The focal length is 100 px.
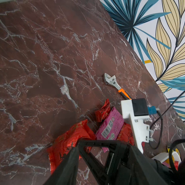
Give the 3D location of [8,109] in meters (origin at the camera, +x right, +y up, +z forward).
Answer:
(-0.155, -0.029, 0.212)

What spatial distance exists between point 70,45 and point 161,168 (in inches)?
13.85

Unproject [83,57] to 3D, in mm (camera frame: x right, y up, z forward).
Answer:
(-27, 106, 346)

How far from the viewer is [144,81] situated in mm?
538

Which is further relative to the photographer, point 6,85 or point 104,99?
point 104,99

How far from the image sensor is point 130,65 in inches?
19.70

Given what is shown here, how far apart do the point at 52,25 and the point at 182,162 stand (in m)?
0.405

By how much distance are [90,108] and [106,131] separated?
75 mm

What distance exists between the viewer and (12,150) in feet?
0.652

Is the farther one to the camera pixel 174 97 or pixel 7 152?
pixel 174 97

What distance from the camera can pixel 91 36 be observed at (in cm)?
39.5

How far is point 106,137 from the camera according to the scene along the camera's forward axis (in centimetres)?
27.7

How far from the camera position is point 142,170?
63 mm

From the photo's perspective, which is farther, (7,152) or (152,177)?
(7,152)

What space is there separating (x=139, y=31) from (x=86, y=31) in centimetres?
30.9

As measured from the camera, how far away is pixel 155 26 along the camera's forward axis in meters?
0.471

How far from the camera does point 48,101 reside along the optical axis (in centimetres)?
25.2
